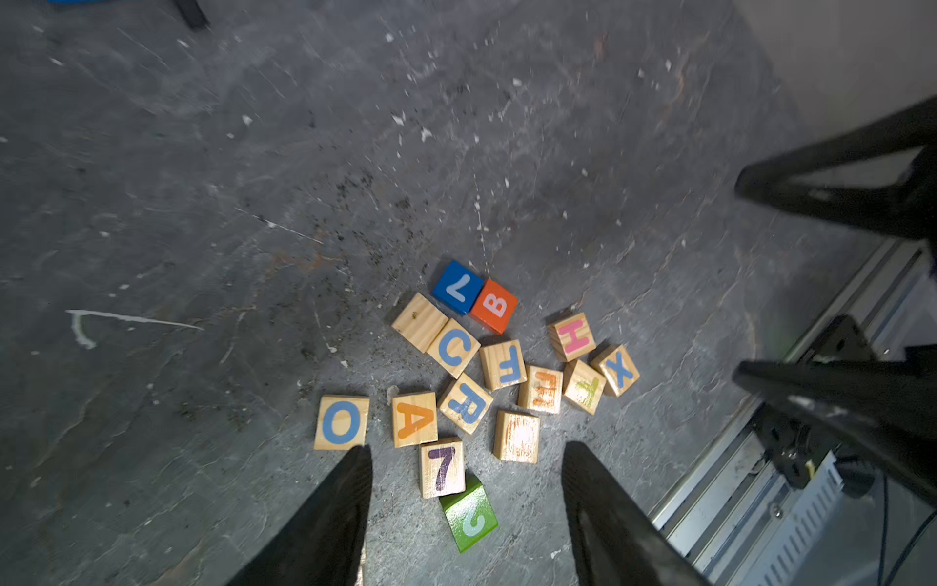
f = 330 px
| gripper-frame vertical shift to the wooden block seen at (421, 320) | 4.2 centimetres down |
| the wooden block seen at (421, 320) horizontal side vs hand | Left |
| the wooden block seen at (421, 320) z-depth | 23.4 centimetres |
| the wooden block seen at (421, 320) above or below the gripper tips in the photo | Above |
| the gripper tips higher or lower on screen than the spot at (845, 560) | Higher |
